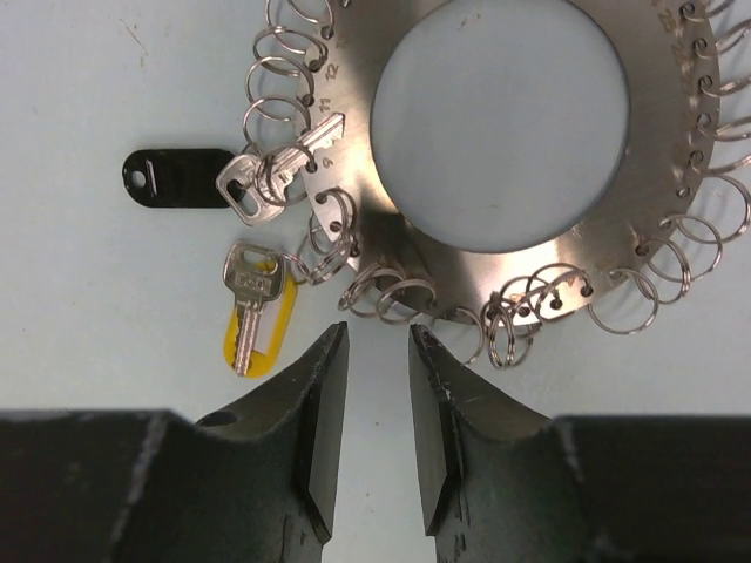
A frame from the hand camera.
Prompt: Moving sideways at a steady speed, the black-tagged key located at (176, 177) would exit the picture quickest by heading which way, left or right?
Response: left

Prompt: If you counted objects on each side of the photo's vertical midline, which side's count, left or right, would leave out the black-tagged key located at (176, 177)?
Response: right

